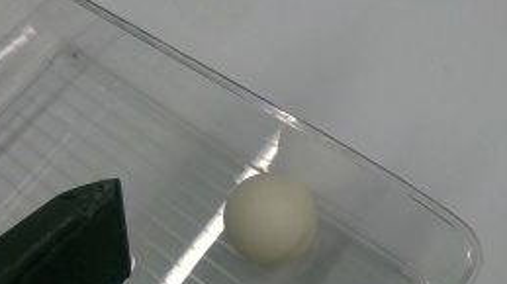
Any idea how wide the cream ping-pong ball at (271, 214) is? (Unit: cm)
3.9 centimeters
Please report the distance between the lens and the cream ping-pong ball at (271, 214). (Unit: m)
0.177 meters
